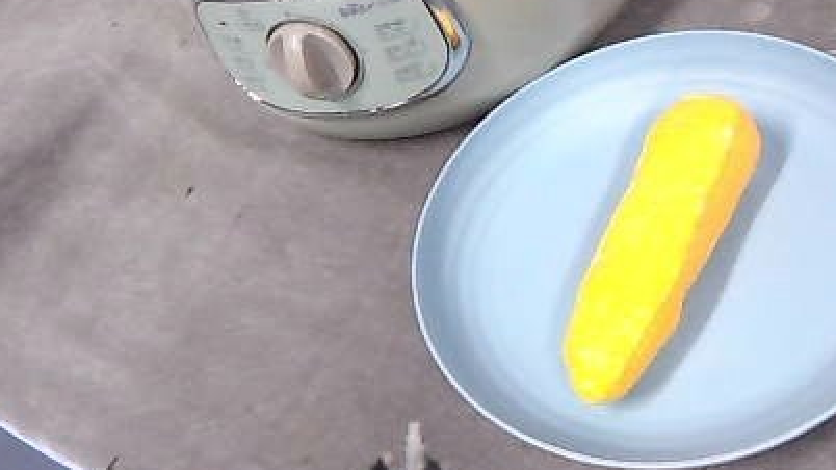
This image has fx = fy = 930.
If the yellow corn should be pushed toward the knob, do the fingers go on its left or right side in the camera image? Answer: Right
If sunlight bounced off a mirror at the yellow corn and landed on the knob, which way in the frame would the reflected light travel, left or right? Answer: Left
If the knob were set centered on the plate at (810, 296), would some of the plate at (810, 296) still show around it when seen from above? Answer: Yes
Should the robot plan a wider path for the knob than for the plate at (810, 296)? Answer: No
